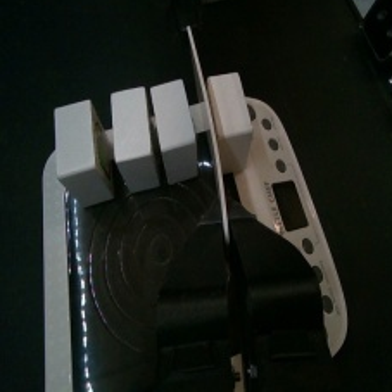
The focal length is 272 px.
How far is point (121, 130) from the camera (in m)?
0.175
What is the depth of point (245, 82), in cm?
26.7
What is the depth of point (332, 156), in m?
0.242
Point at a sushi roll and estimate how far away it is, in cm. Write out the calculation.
Pixel: (132, 137)
Edge pixels: (114, 143), (150, 137)
Span in the image = sqrt((150 - 114)**2 + (143 - 137)**2) = 36 px
Real span ~ 2.3 cm
Distance from the camera = focal length * real span / span in the image = 272 * 2.3 / 36 = 17.4 cm
